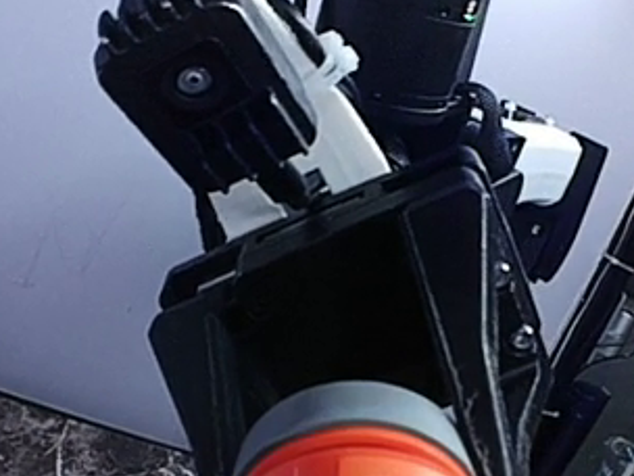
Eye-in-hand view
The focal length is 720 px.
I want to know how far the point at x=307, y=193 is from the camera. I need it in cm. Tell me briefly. Depth: 19.9 cm.
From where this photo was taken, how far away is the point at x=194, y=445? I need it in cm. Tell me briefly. It's roughly 16.2 cm from the lens.
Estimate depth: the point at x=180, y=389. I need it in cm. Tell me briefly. Around 17.4 cm.
